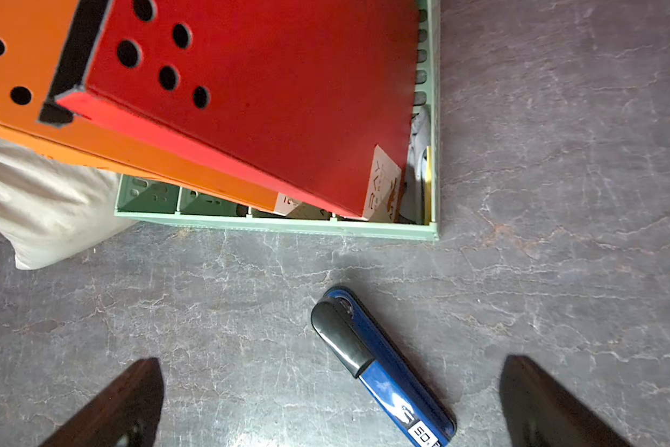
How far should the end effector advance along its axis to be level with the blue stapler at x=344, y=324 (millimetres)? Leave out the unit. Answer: 162
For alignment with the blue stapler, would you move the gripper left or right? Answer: right
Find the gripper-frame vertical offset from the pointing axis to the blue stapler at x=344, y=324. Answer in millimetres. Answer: 160 down
